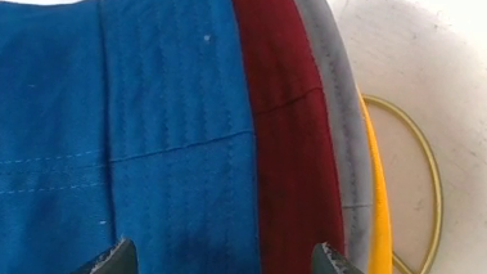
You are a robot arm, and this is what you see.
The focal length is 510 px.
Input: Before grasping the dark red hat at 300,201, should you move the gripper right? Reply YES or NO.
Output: YES.
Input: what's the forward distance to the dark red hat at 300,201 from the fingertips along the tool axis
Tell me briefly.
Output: 2.2cm.
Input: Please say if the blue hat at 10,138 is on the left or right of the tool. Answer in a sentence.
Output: I'm going with left.
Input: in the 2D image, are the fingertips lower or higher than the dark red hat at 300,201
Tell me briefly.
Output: In the 2D image, the fingertips appear lower than the dark red hat at 300,201.
